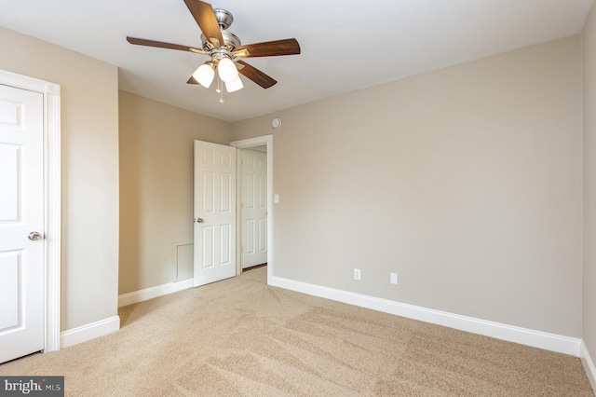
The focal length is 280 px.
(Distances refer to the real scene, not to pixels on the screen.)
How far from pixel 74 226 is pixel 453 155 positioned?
346 cm

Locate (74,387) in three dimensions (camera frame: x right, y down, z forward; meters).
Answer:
(-1.43, 1.21, 1.80)

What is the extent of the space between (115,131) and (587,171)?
3879mm

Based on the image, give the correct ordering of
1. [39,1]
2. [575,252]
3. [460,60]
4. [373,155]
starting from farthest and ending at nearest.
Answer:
[373,155] > [460,60] > [575,252] > [39,1]

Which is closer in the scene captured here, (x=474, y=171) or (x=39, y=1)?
(x=39, y=1)

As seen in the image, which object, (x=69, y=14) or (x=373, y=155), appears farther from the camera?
(x=373, y=155)

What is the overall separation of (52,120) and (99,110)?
0.37 meters

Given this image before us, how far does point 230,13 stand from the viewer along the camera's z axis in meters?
1.89

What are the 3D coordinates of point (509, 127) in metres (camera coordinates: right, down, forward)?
(1.82, -0.61, 2.39)

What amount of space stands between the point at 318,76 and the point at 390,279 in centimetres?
226

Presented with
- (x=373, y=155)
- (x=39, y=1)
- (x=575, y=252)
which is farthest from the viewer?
(x=373, y=155)

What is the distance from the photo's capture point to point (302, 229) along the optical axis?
372 centimetres

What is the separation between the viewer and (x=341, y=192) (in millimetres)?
3369

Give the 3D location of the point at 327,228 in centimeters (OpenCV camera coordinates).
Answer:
(37, 38, 349)

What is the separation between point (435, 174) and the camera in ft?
9.00

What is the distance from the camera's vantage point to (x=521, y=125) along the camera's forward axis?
2346mm

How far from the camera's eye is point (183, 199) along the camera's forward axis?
3900 millimetres

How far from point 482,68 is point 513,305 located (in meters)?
2.08

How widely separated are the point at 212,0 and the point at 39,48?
5.23 ft

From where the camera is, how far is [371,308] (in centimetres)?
311

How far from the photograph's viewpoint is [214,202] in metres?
4.11

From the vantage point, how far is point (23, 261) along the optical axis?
2.14m

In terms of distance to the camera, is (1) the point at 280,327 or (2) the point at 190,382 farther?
(1) the point at 280,327
